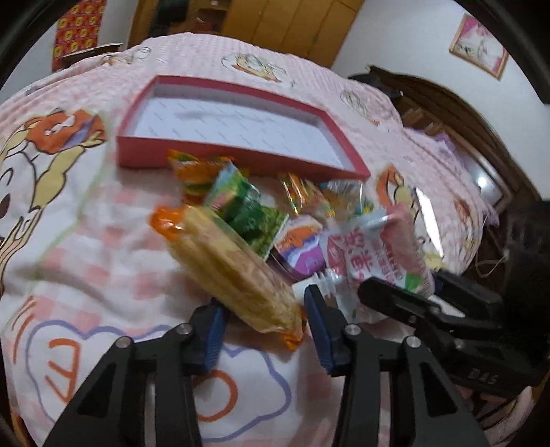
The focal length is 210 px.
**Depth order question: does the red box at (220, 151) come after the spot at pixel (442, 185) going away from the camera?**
No.

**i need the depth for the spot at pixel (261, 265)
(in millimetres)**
From the viewpoint of this photo, the spot at pixel (261, 265) is 105 mm away.

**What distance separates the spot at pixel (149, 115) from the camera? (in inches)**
In camera coordinates, the spot at pixel (149, 115) has a depth of 7.6 in.

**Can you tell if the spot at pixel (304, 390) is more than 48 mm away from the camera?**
Yes.

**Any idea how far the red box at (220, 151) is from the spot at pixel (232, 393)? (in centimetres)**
Taking depth into account, the red box at (220, 151) and the spot at pixel (232, 393) are 16.7 cm apart.

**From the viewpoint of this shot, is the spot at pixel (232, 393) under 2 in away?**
No.

